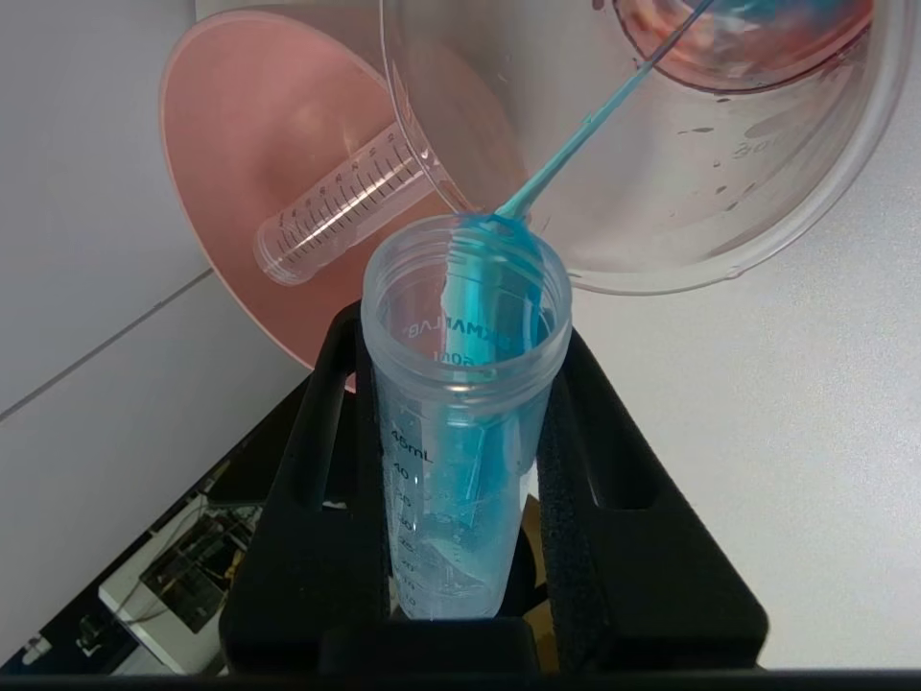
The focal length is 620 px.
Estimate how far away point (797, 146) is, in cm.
17.9
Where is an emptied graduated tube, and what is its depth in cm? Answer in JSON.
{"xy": [374, 185], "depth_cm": 22.8}
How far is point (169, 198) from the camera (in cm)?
36.0
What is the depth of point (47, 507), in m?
0.452
